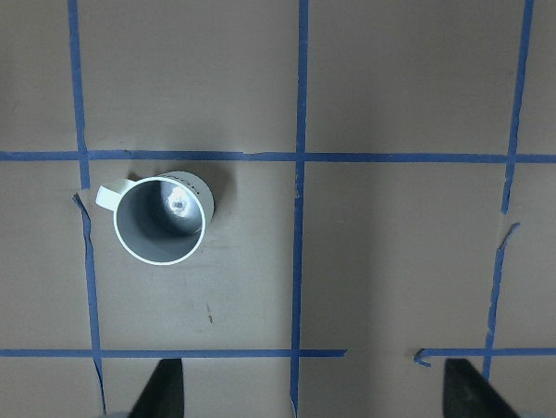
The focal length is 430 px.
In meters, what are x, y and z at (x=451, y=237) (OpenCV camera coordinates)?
(0.204, 0.034, 0.503)

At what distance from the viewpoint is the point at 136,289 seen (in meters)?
0.503

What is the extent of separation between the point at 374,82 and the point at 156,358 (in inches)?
16.12

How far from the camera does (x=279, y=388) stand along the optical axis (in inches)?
20.87

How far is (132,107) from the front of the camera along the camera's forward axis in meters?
0.467

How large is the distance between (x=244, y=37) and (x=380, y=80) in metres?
0.153

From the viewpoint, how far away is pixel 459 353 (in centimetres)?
52.9

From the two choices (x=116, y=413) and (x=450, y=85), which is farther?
(x=116, y=413)

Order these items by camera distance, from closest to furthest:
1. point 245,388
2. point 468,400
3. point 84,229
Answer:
point 468,400 → point 84,229 → point 245,388

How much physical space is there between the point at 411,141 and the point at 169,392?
0.419m

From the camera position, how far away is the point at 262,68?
0.464m

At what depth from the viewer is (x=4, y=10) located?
17.57 inches

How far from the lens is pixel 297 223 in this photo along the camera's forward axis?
0.495m

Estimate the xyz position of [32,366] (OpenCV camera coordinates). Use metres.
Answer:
(-0.297, 0.191, 0.516)

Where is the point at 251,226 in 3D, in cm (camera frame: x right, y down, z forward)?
(-3.1, 2.0, 49.4)

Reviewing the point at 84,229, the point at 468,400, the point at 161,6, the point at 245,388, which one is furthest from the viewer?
the point at 245,388

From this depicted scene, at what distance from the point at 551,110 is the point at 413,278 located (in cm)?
24.3

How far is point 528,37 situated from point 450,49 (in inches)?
3.39

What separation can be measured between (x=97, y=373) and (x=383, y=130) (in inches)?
17.56

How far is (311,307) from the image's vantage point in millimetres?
513

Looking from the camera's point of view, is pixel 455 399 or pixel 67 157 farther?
pixel 67 157

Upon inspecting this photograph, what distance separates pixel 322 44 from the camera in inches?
18.16

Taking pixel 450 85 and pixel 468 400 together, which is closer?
pixel 468 400
